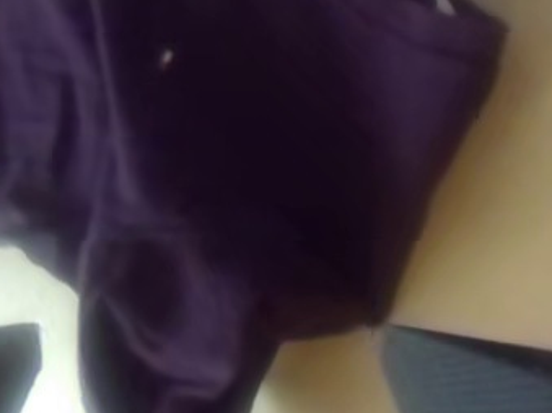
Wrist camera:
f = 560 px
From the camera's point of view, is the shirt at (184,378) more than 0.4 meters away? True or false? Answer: False.
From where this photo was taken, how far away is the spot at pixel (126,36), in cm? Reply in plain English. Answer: From the viewpoint of this photo, the spot at pixel (126,36) is 25.5 centimeters away.
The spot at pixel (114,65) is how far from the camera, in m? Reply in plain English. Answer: The spot at pixel (114,65) has a depth from the camera of 0.249 meters.
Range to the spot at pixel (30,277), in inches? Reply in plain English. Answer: The spot at pixel (30,277) sits 12.9 inches from the camera.
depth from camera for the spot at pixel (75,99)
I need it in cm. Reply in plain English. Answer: The spot at pixel (75,99) has a depth from the camera of 30.0 centimeters.
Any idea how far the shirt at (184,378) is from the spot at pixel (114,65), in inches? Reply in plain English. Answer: The shirt at (184,378) and the spot at pixel (114,65) sit about 5.7 inches from each other.
